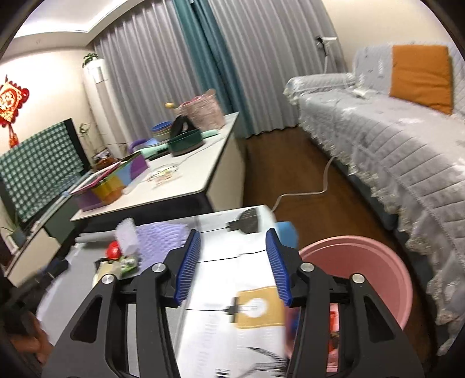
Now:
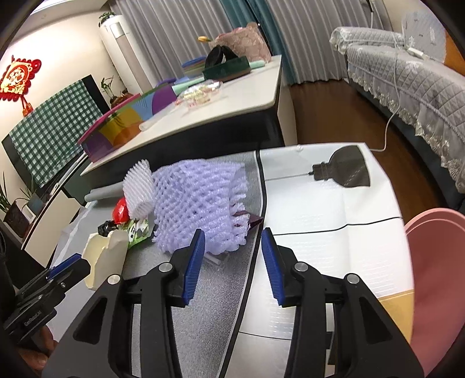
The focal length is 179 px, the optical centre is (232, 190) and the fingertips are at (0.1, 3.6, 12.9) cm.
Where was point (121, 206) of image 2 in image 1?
[114, 247]
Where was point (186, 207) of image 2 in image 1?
[158, 247]
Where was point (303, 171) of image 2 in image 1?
[223, 226]
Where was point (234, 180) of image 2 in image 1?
[181, 233]
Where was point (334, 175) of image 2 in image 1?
[240, 227]
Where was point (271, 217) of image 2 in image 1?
[201, 253]
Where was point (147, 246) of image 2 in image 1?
[134, 272]
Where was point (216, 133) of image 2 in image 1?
[173, 204]
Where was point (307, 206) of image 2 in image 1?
[222, 246]
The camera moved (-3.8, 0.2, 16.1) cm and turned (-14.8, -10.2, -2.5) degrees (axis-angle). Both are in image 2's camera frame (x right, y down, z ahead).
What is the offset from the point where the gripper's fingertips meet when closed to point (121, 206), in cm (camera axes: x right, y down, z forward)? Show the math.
Match in image 1: (114, 247)
Lens distortion: too large to triangulate
Depth ≈ 25.4 cm
Right of the camera ≈ -18.4 cm
Down from the camera ≈ 2.6 cm
From the fingertips = (right, down, depth) − fingertips = (-18.4, 2.6, 25.4) − (0.1, 3.6, 12.9) = (-18.5, -1.0, 12.5) cm
Between the fingers? no
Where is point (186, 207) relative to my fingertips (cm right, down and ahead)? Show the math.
Match in image 1: (158, 247)
Lens distortion: too large to triangulate
Depth ≈ 16.2 cm
Right of the camera = (x − centre x) × depth / focal length = (186 − 232) × 16.2 / 179 = -4.2 cm
Down from the camera = (y − centre y) × depth / focal length = (207 − 190) × 16.2 / 179 = 1.5 cm
From the fingertips = (right, down, depth) − fingertips = (-4.2, 1.5, 16.2) − (0.1, 3.6, 12.9) = (-4.3, -2.1, 3.3) cm
Between the fingers? no
